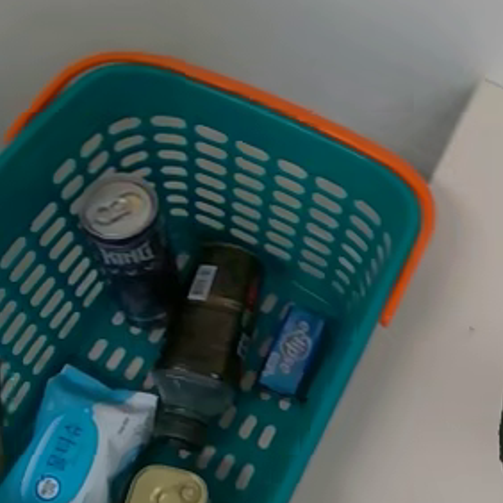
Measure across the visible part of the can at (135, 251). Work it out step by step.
Physical size ≈ 5.0 cm
Edge pixels: (101, 267), (164, 239)
Size in pixels = √((164 − 101)² + (267 − 239)²) = 69 px
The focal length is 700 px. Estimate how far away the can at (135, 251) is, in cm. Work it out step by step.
Depth = focal length × physical size / size in pixels = 700 × 5.0 / 69 = 50.7 cm
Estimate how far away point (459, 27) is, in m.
0.54
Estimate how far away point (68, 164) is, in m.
0.49
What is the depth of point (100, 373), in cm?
58.8
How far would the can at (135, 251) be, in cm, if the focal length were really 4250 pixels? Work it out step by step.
Depth = focal length × physical size / size in pixels = 4250 × 5.0 / 69 = 308.0 cm
